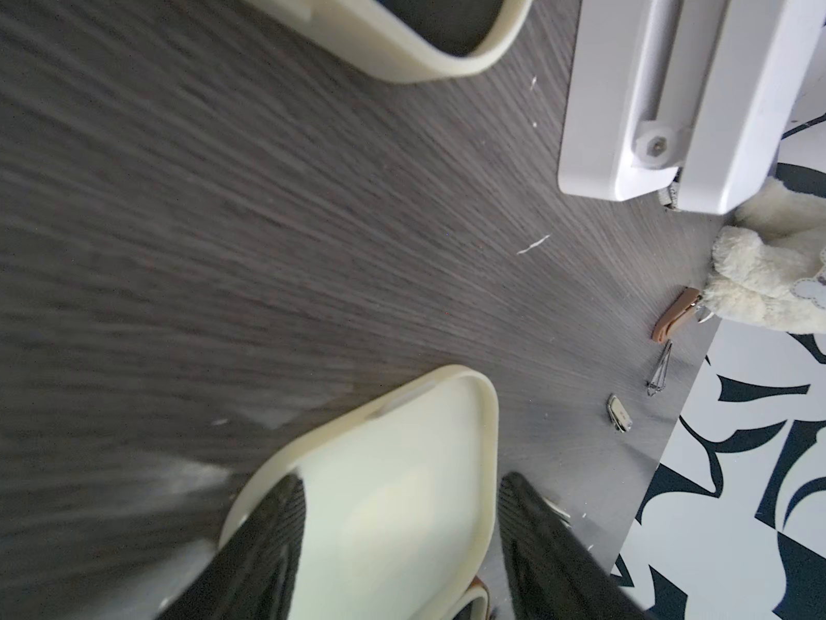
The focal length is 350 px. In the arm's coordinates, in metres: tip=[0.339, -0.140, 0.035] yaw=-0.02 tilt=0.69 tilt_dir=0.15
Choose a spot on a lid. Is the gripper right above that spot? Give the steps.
Lid: at (393, 468)
Where the gripper would land: (359, 458)
Gap right in the image ≈ 0.012 m
Gap up in the image ≈ -0.012 m
Image right, in the arm's axes = (cos(yaw), sin(yaw)) = (cos(-0.02), sin(-0.02)) = (1.000, -0.020)
Image up, in the arm's axes = (-sin(yaw), cos(yaw)) = (0.020, 1.000)
Move = gap right · image right + gap up · image up = 0.012 · (1.000, -0.020) + (-0.012) · (0.020, 1.000) = (0.012, -0.012) m
New position = tip + move = (0.339, -0.140) + (0.012, -0.012) = (0.351, -0.152) m
Length of the move = √(0.012² + (-0.012)²) = 0.017 m
Lined up (within 0.02 m)? 0.017 < 0.02, so yes
